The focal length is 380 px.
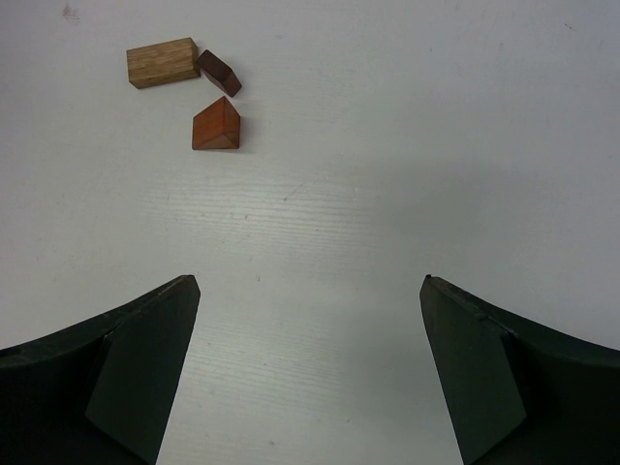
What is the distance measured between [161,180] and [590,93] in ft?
1.158

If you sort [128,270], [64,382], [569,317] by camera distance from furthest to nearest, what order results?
[128,270], [569,317], [64,382]

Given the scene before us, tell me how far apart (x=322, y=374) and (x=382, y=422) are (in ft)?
0.190

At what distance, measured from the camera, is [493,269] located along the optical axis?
0.954 ft

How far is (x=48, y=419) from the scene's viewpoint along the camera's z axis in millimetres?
67

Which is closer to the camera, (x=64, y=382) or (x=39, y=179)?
(x=64, y=382)

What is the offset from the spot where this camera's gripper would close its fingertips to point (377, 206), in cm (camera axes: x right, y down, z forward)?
(5.6, -4.0, 15.5)

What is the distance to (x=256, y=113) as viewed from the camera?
322 mm

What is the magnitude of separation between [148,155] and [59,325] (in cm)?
16.5

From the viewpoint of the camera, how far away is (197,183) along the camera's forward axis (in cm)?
32.2

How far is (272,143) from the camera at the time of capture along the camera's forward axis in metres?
0.318

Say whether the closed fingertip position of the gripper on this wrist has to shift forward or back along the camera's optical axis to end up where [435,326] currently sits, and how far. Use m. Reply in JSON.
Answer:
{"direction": "back", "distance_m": 0.019}

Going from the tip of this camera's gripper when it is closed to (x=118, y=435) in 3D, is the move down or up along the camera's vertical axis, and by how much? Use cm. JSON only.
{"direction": "down", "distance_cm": 2.8}

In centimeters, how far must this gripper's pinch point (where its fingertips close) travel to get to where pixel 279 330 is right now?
16.8

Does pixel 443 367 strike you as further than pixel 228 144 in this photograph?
No

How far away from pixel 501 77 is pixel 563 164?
0.084 metres

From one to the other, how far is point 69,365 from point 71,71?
0.364 metres

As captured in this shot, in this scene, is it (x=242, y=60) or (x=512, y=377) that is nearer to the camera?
(x=512, y=377)

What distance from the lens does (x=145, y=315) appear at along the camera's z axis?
0.342ft

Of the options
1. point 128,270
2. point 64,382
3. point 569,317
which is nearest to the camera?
point 64,382

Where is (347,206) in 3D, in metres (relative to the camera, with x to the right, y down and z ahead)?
(0.033, -0.019, 0.307)

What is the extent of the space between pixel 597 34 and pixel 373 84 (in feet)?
0.583

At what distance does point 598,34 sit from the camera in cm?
29.7

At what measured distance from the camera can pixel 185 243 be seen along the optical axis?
1.046 feet

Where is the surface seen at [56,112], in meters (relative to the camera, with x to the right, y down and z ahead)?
(-0.227, -0.107, 0.342)

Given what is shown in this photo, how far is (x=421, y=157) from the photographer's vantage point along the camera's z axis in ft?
0.997

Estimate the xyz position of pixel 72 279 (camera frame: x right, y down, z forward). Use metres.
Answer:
(-0.203, 0.042, 0.327)
